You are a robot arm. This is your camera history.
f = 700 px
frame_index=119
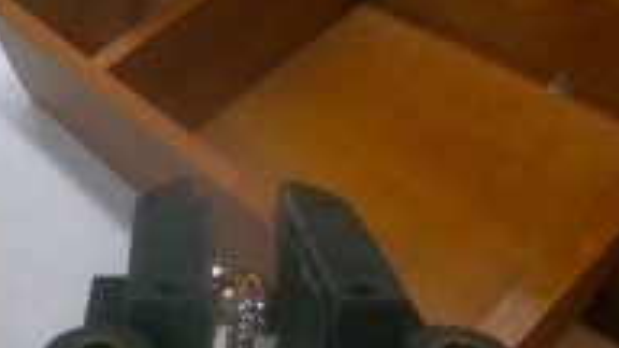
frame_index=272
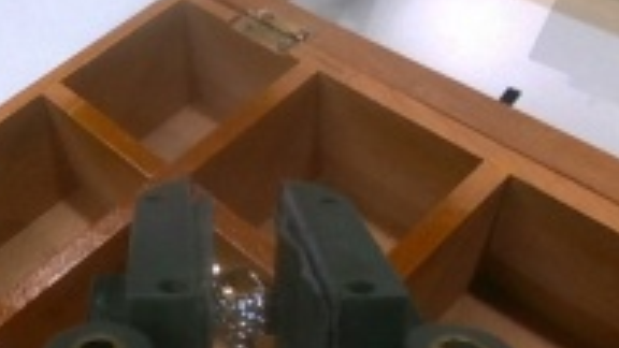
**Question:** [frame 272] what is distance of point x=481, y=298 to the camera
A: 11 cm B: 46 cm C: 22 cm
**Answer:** C: 22 cm

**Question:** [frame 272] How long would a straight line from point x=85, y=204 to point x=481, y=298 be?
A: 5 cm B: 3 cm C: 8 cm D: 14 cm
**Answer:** D: 14 cm

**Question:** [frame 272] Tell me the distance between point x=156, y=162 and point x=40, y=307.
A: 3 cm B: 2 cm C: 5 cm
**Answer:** C: 5 cm

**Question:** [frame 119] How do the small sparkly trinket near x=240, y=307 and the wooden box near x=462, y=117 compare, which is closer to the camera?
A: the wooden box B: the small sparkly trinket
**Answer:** B: the small sparkly trinket

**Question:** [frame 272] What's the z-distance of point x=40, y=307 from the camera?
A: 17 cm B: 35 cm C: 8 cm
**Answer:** A: 17 cm

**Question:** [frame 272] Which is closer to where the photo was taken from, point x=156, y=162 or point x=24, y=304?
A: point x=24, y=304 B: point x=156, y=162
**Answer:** A: point x=24, y=304

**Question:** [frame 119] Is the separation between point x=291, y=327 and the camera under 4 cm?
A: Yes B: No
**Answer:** B: No

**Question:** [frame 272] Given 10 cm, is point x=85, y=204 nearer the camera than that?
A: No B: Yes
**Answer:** A: No

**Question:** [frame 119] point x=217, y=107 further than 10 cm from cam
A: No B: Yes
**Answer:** B: Yes

